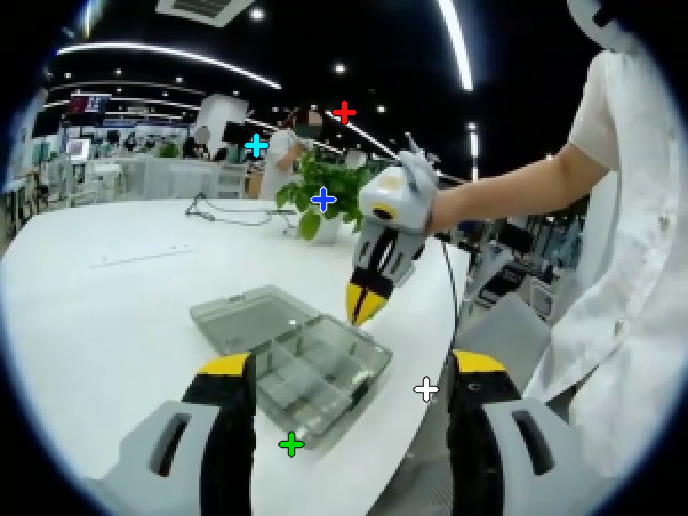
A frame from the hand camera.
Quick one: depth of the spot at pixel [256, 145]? 4875mm
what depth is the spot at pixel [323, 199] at 688mm
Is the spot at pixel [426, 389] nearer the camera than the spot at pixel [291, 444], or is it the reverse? The spot at pixel [291, 444]
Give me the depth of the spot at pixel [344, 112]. 4505mm
